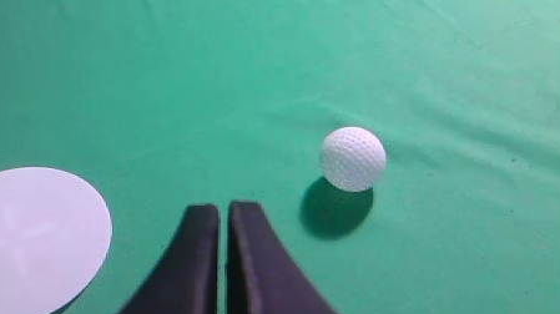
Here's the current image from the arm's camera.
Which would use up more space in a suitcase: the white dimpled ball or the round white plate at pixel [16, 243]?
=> The round white plate.
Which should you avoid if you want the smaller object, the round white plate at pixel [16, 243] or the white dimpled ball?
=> The round white plate.
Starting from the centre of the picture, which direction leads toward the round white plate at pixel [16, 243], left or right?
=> Left.
